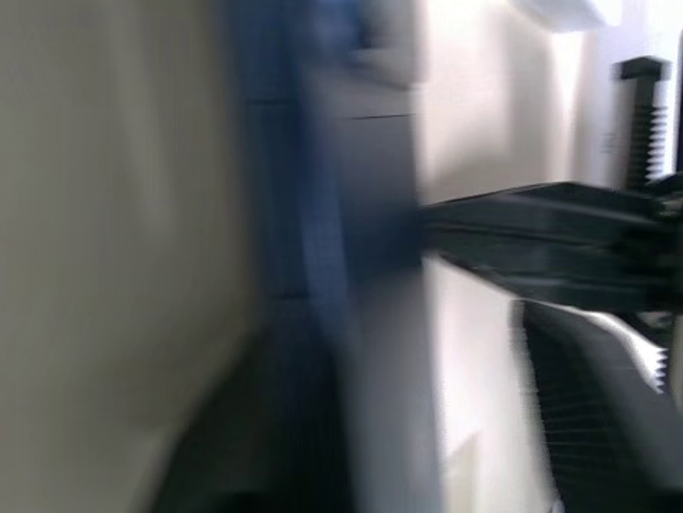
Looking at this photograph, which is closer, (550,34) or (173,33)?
(173,33)

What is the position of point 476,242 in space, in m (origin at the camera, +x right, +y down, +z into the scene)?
(0.033, -0.003, 0.136)

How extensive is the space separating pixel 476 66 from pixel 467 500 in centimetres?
14.4

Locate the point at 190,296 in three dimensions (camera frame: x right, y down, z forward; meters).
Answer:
(-0.023, 0.006, 0.087)

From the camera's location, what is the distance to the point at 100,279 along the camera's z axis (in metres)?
0.078

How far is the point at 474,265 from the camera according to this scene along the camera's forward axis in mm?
137

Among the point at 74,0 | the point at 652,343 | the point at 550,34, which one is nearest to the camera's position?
the point at 74,0

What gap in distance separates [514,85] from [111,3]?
0.147 metres

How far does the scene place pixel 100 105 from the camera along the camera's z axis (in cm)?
7.6

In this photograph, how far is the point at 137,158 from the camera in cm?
8.1

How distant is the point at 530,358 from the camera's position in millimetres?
90

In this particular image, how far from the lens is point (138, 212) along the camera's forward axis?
8.2cm

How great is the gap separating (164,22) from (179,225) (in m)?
0.029

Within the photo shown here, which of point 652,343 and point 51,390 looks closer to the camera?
point 51,390

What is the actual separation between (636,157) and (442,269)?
8.1cm

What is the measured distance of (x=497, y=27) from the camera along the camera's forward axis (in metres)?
0.173

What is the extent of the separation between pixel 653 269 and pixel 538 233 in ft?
0.117

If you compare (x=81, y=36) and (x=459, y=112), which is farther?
(x=459, y=112)

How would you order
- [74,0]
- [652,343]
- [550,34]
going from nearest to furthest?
[74,0] → [652,343] → [550,34]

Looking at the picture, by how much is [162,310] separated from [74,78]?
3.4 centimetres

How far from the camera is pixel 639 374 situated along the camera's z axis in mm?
71

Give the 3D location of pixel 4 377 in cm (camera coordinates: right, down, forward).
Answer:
(-4.1, 1.5, 7.0)

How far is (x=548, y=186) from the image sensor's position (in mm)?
140
